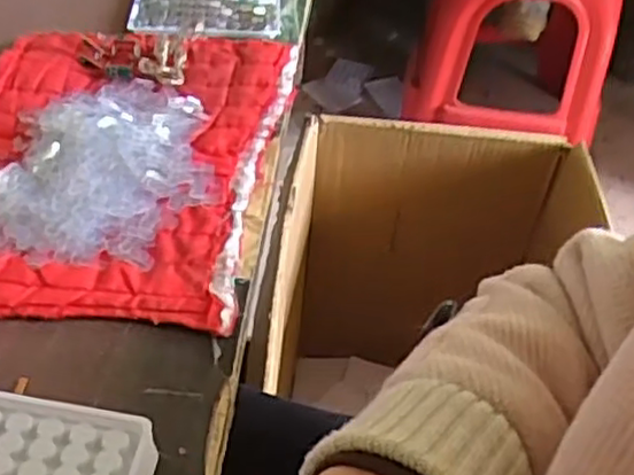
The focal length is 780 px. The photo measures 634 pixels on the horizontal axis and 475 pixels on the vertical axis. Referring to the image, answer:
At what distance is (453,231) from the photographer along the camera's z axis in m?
1.063

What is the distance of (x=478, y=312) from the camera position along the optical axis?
14.43 inches

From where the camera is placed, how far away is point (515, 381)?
321mm

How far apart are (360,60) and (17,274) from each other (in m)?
1.684

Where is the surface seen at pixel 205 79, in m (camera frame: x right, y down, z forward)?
(-0.089, -0.124, 0.612)

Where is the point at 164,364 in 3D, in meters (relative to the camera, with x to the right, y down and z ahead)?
(-0.083, 0.069, 0.416)

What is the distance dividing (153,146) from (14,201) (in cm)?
10.3

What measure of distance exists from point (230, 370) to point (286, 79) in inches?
10.92

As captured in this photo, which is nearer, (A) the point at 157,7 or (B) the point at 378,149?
(A) the point at 157,7

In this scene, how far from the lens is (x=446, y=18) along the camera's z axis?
4.919 feet

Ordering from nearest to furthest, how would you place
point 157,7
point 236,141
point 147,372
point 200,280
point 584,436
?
point 584,436, point 147,372, point 200,280, point 236,141, point 157,7

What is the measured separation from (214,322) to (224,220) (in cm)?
8.5

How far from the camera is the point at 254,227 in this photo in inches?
19.83

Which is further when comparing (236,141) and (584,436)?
(236,141)

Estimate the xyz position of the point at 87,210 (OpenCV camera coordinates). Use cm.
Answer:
(-14.7, -1.7, 48.5)

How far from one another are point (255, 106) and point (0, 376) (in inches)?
10.90

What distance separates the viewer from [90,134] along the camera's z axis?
0.517 meters

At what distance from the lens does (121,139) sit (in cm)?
52.4

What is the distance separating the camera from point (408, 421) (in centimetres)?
28.6

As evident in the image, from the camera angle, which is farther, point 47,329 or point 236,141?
point 236,141

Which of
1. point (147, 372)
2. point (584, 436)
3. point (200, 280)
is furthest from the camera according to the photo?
point (200, 280)

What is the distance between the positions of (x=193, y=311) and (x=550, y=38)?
1.504 meters

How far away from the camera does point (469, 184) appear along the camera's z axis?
1011mm
